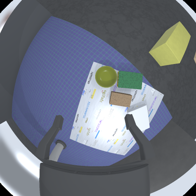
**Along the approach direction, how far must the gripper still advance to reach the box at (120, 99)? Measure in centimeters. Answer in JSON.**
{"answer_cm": 17.1}

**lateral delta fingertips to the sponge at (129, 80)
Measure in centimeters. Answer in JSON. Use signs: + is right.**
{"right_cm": 14.6}

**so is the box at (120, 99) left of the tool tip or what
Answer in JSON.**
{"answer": false}

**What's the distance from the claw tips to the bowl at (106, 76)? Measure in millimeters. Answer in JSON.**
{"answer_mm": 278}

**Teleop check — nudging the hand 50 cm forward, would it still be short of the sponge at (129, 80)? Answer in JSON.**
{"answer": false}

